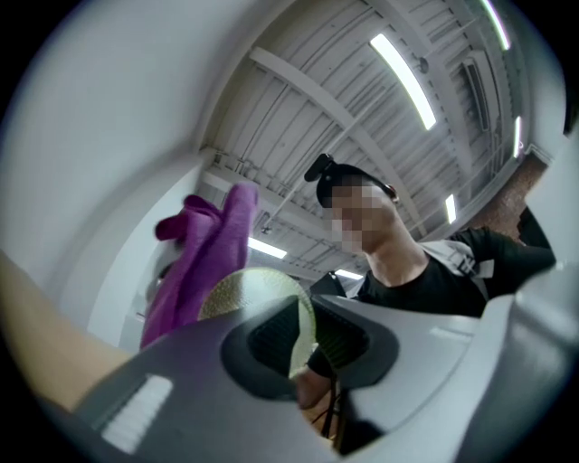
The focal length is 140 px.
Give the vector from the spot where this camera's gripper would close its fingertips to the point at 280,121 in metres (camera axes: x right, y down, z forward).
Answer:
(-0.205, -1.341, 1.263)

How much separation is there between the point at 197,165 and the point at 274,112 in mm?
1047

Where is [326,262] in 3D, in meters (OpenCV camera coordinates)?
(0.853, 0.969, 3.808)

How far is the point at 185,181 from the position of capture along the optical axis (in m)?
1.074

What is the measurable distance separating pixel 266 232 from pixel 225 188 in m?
0.853

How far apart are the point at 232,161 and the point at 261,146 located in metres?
0.446

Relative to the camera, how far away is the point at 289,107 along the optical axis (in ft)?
4.116

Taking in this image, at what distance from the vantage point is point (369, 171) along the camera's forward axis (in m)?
1.878

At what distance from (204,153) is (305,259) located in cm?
315.5

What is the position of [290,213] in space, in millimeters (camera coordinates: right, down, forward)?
(-86, -235, 2071)

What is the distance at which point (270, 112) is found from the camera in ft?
4.220

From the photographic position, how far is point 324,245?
3.197 meters

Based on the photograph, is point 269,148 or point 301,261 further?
point 301,261

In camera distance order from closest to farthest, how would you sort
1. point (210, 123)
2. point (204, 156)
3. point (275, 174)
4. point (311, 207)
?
point (210, 123) → point (204, 156) → point (275, 174) → point (311, 207)

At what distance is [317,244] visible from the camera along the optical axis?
317.0 centimetres

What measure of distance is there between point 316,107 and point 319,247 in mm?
2736

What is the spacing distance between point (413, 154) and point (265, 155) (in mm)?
2320

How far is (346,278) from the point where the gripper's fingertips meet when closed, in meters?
4.172

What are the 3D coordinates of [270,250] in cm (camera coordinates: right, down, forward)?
(-45.4, 39.0, 238.1)

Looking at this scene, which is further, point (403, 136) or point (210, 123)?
point (403, 136)

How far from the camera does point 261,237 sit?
2.890m

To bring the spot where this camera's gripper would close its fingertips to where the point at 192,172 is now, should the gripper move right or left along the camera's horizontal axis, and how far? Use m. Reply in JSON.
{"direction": "left", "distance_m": 1.062}

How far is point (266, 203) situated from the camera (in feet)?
6.135

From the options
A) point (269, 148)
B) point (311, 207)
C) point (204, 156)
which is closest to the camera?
point (204, 156)

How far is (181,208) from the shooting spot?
1.247 metres

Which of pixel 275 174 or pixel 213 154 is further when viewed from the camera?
pixel 275 174

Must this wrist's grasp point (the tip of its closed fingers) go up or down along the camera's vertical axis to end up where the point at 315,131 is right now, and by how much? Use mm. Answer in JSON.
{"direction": "up", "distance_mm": 1274}
